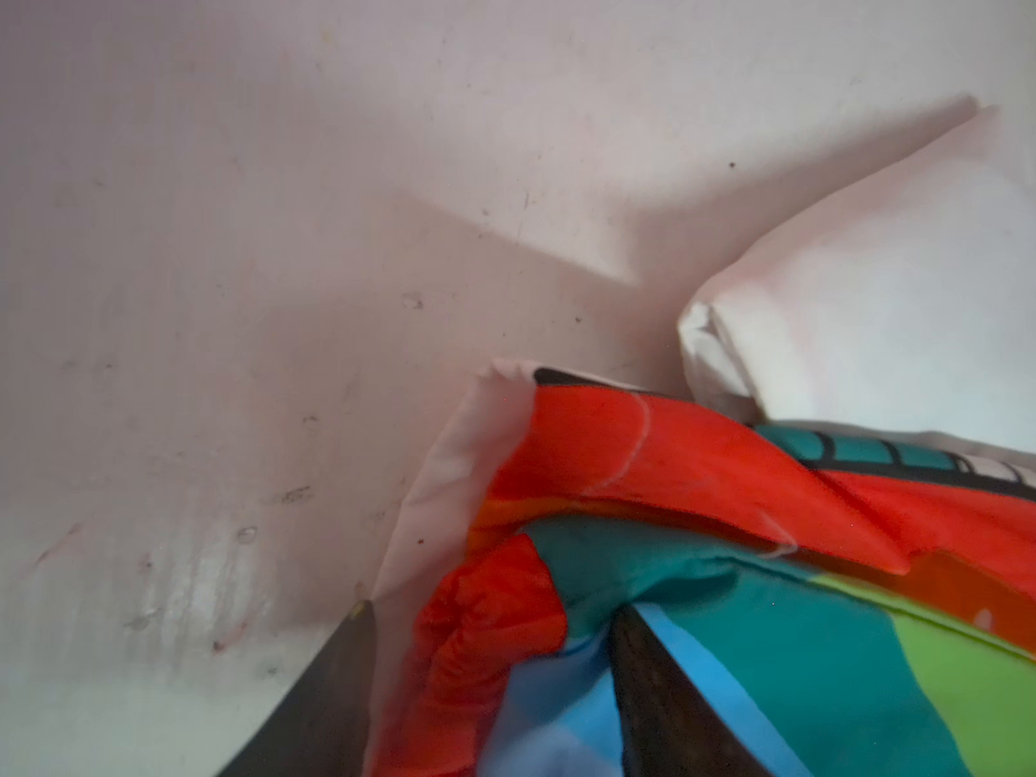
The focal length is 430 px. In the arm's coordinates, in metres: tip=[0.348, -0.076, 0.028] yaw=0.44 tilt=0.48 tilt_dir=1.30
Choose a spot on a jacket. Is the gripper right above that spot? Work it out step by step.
Jacket: pixel (705, 472)
Going straight down, the gripper lands at: (486, 627)
Offset right in the picture ~ 0.037 m
Offset up in the picture ~ 0.036 m
Picture right, in the arm's axes = (cos(yaw), sin(yaw)) = (cos(0.44), sin(0.44)) = (0.905, 0.426)
Picture up, in the arm's axes = (-sin(yaw), cos(yaw)) = (-0.426, 0.905)
Move = offset right * picture right + offset up * picture up = 0.037 * (0.905, 0.426) + 0.036 * (-0.426, 0.905) = (0.018, 0.048) m
Goal = tip + move = (0.348, -0.076) + (0.018, 0.048) = (0.366, -0.028) m
Length of the move = sqrt(0.018**2 + 0.048**2) = 0.051 m
Lined up (within 0.02 m)? 0.051 >= 0.02, so no
